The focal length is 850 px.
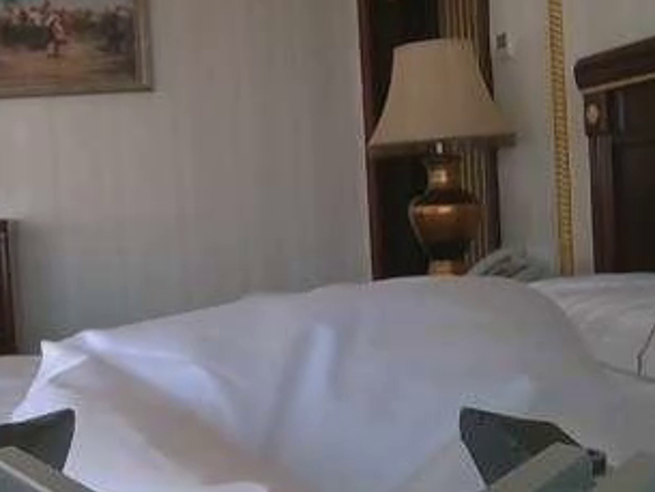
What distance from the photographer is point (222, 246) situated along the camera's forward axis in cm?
373.1

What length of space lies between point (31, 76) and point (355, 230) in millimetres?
1584

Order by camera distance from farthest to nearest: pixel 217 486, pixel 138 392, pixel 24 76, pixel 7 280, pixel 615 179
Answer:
1. pixel 24 76
2. pixel 7 280
3. pixel 615 179
4. pixel 138 392
5. pixel 217 486

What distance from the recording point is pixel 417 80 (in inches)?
99.54

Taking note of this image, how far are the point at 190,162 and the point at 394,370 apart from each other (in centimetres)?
320.2

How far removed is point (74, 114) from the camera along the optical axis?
351.7 cm

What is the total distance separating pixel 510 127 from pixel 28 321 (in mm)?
2140

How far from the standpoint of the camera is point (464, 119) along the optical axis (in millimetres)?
2471

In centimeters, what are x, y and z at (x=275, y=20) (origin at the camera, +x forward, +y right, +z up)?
(376.3, -23.4, 100.7)

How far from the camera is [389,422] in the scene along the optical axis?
0.537 meters

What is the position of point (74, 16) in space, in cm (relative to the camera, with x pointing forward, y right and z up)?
(349.3, -107.9, 98.2)

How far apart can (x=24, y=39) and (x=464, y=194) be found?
2012 mm

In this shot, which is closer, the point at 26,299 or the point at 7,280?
the point at 7,280

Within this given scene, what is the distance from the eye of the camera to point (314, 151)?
12.593ft

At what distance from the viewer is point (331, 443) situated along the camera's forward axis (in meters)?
0.511

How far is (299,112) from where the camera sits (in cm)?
381.1

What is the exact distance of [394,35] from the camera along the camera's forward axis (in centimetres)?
374.9

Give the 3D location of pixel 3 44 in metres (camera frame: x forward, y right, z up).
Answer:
(3.409, -1.361, 0.851)

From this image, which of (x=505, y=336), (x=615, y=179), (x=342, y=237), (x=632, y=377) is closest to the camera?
(x=505, y=336)

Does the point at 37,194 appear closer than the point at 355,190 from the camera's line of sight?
Yes

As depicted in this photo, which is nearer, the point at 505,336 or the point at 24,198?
the point at 505,336

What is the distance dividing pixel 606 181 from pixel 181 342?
1802 mm

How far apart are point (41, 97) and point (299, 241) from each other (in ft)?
4.237
